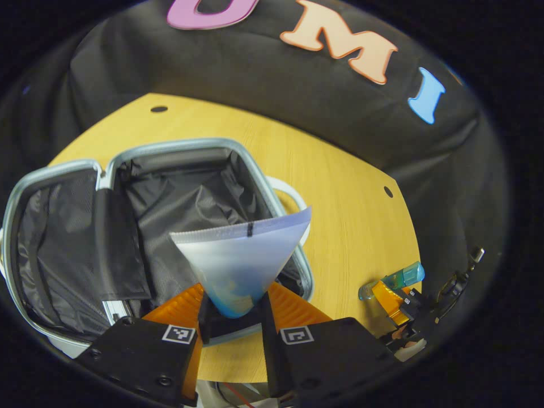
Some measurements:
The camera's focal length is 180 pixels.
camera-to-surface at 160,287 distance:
17.7 centimeters
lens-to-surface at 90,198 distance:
15.4 centimeters
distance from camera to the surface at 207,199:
27.8 centimeters
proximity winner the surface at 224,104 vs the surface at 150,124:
The surface at 150,124
